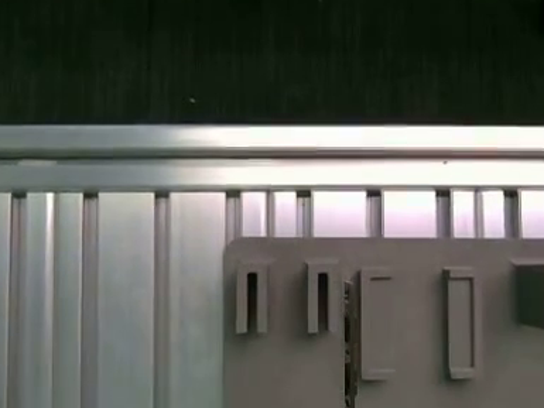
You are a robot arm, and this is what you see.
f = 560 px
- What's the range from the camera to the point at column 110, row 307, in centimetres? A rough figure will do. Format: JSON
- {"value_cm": 31}
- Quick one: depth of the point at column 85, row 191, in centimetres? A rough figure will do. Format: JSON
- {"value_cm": 32}
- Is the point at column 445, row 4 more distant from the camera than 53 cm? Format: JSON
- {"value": true}
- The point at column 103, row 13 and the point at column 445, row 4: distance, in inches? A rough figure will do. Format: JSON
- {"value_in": 27}
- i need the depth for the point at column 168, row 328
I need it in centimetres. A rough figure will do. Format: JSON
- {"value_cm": 31}
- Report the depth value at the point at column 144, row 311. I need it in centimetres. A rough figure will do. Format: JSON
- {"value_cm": 31}
